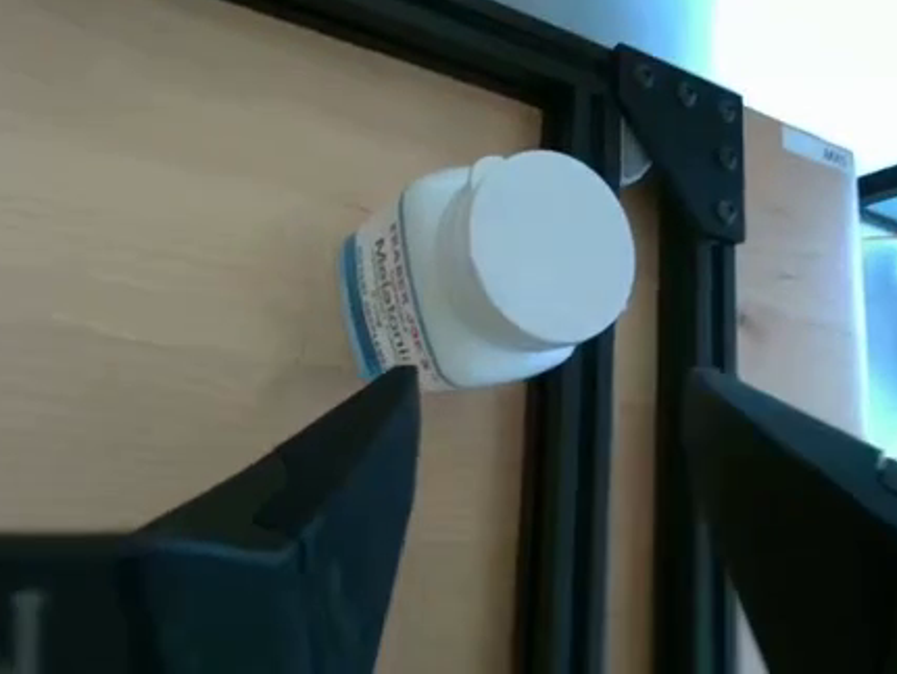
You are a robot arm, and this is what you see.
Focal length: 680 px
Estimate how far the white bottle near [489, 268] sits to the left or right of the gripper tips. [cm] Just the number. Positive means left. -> 1.0
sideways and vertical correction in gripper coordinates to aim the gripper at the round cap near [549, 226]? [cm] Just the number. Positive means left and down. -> [-0.1, -2.2]
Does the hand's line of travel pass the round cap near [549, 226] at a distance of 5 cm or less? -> Yes.
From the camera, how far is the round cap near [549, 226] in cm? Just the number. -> 13.4
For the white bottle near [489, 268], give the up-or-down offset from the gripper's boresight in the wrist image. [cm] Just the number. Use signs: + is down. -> -1.7
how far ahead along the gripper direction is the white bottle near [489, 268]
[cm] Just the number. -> 2.4
